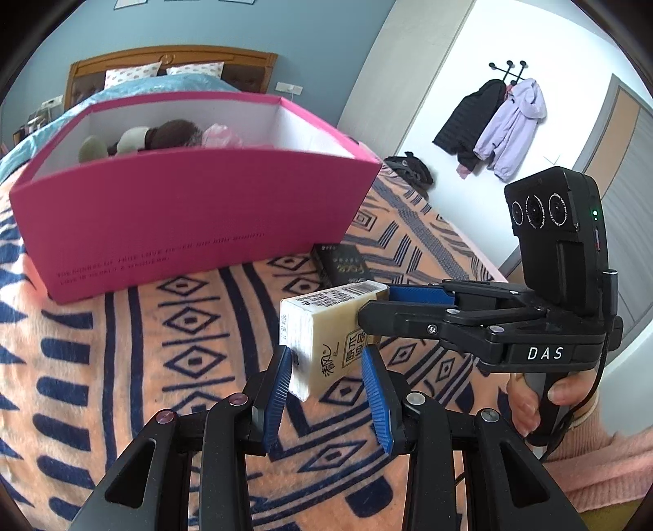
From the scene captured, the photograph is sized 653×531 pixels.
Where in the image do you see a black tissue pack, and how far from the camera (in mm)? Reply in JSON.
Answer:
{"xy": [341, 266], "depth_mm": 228}

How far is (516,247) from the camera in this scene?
1.162m

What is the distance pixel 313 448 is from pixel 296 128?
0.349m

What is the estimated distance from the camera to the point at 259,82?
1.456 meters

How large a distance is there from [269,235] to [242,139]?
0.237 m

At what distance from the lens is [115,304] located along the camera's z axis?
0.139 m

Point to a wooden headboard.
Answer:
(171, 61)

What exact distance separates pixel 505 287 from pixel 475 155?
1.471m

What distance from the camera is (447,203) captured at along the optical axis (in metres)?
1.495

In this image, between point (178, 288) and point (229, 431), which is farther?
point (178, 288)

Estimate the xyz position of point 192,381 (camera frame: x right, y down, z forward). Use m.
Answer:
(-0.086, 0.059, 0.135)

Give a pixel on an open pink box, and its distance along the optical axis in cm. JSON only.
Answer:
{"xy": [183, 212], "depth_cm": 13.7}

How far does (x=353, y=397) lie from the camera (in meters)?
0.168

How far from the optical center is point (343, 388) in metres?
0.171

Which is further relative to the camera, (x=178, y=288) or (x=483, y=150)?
(x=483, y=150)

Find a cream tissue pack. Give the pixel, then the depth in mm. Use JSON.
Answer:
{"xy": [327, 347], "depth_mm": 116}

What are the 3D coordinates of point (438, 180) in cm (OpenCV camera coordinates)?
(75.7, -74.6, 151.2)

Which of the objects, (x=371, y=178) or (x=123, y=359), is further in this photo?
(x=371, y=178)

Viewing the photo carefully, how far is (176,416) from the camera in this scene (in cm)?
6.4

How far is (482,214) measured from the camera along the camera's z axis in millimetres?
1304

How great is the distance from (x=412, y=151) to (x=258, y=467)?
2.004m
